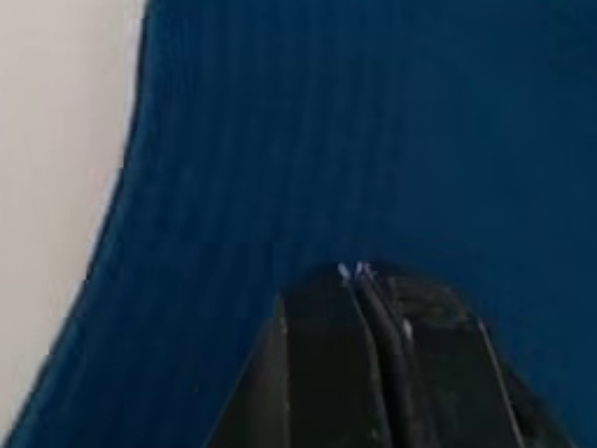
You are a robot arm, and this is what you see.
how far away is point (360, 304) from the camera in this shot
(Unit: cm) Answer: 8.0 cm
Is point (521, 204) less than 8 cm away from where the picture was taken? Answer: No
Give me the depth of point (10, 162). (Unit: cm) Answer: 12.3 cm
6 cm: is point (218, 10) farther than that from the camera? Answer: Yes
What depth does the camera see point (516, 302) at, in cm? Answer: 10.8 cm
